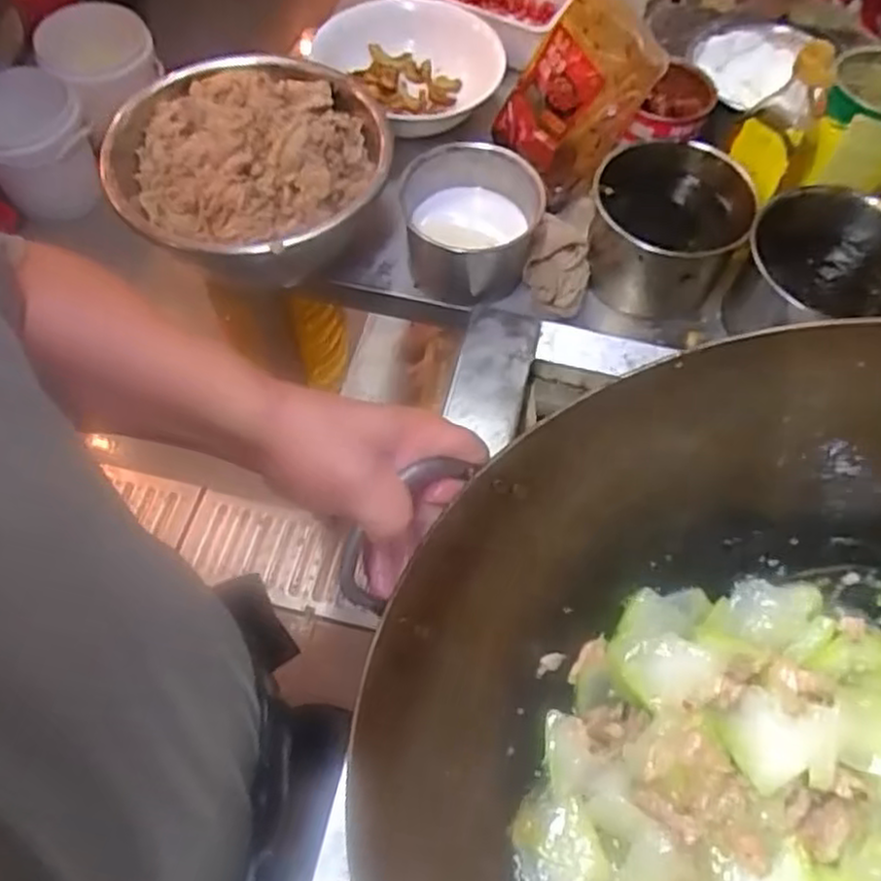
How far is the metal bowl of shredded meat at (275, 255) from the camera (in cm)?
72.4
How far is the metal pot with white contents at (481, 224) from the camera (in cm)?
73.3
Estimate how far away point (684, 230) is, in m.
0.678
